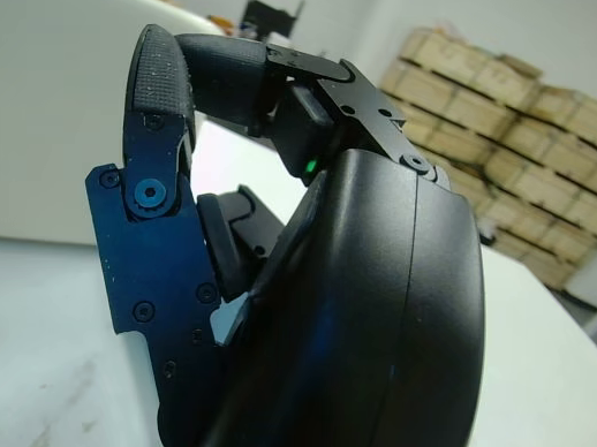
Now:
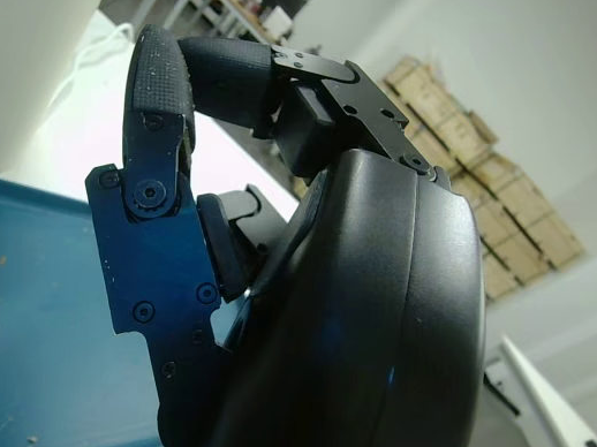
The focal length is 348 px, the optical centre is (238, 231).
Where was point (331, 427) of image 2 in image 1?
on the gripper
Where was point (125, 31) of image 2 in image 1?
hidden
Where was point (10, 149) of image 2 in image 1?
hidden
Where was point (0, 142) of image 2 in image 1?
hidden
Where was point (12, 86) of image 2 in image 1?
hidden
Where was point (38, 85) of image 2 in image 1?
hidden
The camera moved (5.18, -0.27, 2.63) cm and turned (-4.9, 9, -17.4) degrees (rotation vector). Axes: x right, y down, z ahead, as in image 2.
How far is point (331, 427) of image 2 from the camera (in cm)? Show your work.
In image 1: it moves with the camera, so can't triangulate
Estimated depth ≈ 4.9 cm
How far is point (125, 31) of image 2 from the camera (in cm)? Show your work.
In image 1: hidden, so can't triangulate
Estimated depth ≈ 51.8 cm
